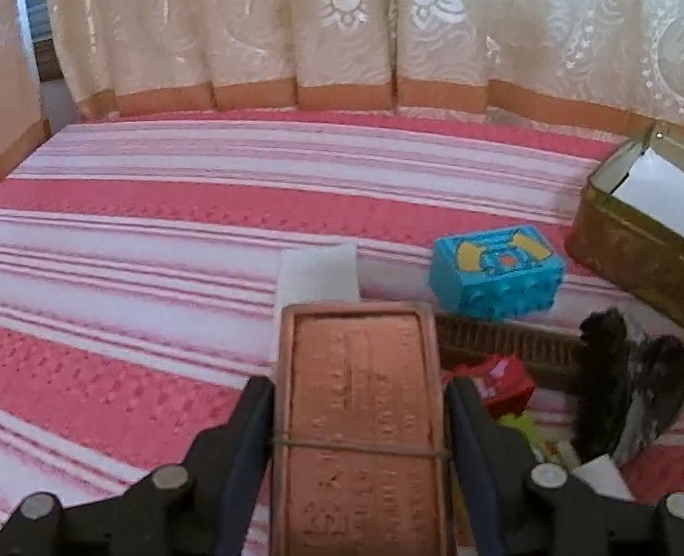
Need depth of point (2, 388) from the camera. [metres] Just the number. 0.203
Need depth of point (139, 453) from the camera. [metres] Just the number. 0.183
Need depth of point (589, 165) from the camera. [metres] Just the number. 0.371
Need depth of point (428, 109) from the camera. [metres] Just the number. 0.427
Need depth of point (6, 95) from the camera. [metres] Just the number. 0.371
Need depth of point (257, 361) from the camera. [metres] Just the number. 0.221
